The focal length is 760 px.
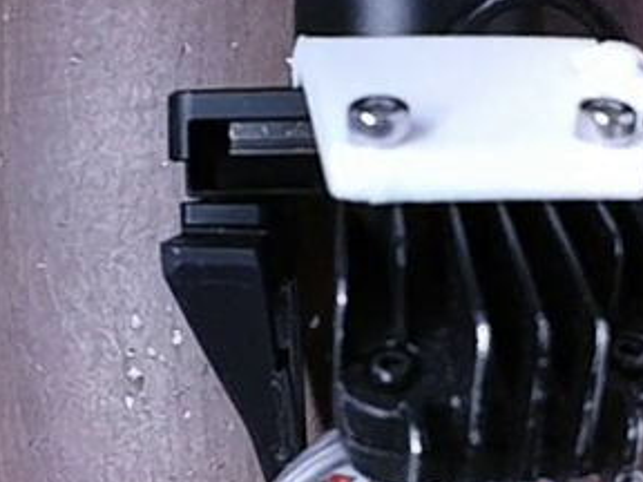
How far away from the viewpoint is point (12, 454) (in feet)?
0.714

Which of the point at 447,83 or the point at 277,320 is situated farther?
the point at 277,320

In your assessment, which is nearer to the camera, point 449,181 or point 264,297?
point 449,181

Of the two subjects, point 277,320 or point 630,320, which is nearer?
point 630,320

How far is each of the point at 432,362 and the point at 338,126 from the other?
2.7 cm

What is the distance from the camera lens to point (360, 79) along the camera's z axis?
0.291 ft

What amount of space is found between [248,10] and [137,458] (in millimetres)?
137

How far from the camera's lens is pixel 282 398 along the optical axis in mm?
156

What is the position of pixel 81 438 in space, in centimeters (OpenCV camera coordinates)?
(-7.3, 5.8, 21.6)

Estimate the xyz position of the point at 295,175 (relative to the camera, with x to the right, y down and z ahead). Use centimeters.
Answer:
(-0.5, -1.3, 14.7)

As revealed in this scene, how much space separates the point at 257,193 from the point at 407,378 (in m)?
0.085

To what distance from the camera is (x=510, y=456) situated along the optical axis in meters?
0.066

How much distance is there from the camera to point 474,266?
0.235 feet

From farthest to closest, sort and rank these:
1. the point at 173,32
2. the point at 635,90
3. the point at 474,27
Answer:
the point at 173,32
the point at 474,27
the point at 635,90

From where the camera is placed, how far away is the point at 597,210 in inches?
2.98

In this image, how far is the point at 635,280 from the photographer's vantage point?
2.81 inches

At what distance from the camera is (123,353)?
0.217m

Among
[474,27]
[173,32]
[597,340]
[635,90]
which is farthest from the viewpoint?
[173,32]

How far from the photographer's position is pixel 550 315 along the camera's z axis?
66 mm

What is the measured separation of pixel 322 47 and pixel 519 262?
48 millimetres

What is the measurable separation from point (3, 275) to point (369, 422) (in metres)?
0.186

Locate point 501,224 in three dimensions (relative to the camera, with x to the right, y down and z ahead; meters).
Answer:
(0.018, -0.002, 0.074)
